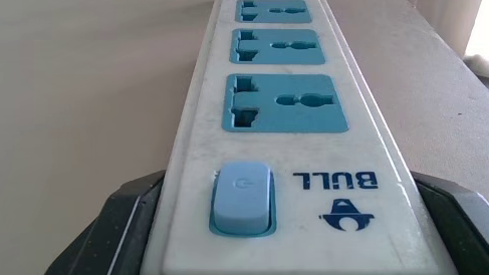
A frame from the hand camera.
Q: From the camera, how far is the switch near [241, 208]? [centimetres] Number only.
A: 7.4
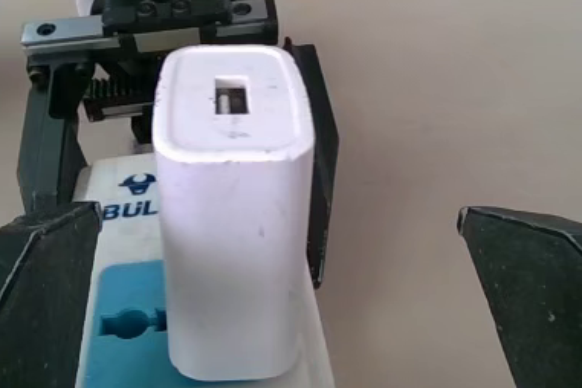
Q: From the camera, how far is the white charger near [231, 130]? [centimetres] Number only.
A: 9.3
